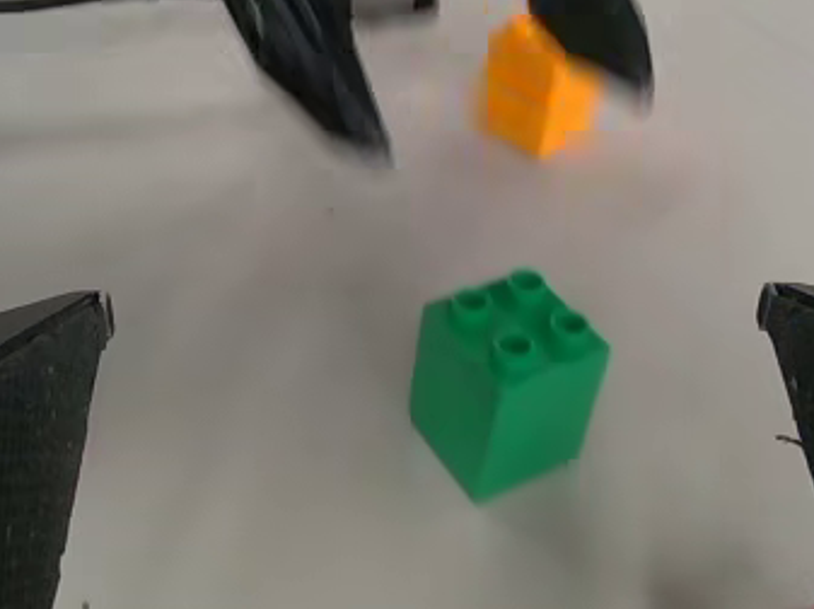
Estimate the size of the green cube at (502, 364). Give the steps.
Physical size ≈ 4.6 cm
Edge pixels: (469, 292), (550, 470)
Apparent size = √((550 − 469)² + (470 − 292)²) = 196 px
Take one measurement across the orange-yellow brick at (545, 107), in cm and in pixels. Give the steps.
Physical size ≈ 4.3 cm
Edge pixels: (490, 55), (576, 137)
Apparent size = √((576 − 490)² + (137 − 55)²) = 119 px
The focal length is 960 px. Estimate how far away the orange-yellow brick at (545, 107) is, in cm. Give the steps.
Depth = focal length × physical size ÷ apparent size = 960 × 4.3 ÷ 119 = 34.7 cm
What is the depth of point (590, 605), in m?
0.200
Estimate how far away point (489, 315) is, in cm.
21.3
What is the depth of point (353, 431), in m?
0.233
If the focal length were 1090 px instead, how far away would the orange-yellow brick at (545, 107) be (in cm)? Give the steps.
Depth = focal length × physical size ÷ apparent size = 1090 × 4.3 ÷ 119 = 39.4 cm
